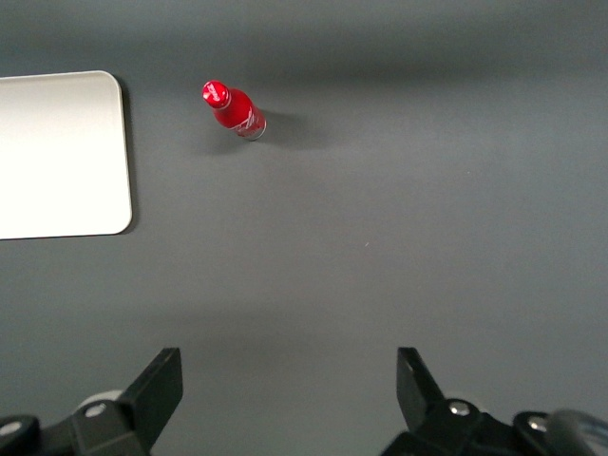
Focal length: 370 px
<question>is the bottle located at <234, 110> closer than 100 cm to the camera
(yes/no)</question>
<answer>Yes</answer>
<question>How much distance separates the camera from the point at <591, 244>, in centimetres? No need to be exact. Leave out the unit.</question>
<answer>57</answer>
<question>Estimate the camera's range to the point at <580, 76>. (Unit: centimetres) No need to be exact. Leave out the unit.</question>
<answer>56</answer>
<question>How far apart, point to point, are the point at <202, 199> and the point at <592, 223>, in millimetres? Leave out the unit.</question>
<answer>622</answer>
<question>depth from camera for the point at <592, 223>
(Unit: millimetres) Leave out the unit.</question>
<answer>571</answer>
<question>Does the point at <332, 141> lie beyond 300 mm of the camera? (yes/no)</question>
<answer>Yes</answer>
